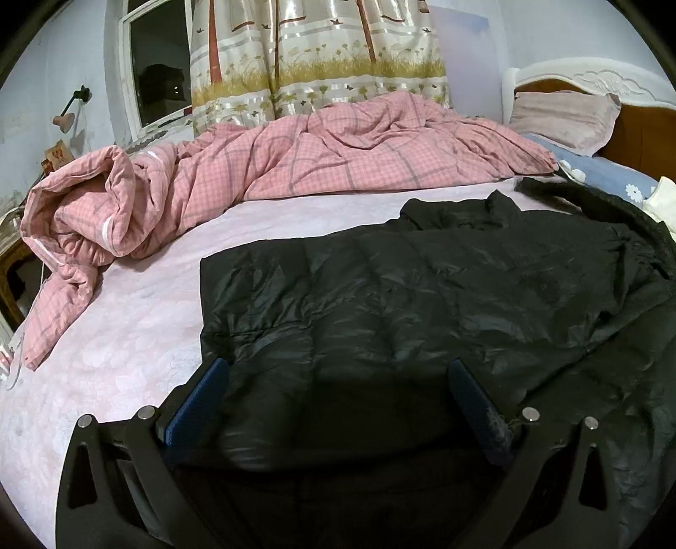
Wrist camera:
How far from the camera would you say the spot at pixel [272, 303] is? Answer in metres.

0.177 m

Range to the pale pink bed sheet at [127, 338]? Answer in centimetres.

21.5 cm

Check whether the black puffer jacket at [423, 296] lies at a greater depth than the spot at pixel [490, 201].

nope

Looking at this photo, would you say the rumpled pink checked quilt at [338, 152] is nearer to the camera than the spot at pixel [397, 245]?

nope

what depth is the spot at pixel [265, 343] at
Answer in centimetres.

15.7 cm

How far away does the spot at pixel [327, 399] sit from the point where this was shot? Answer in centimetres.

12.3 cm

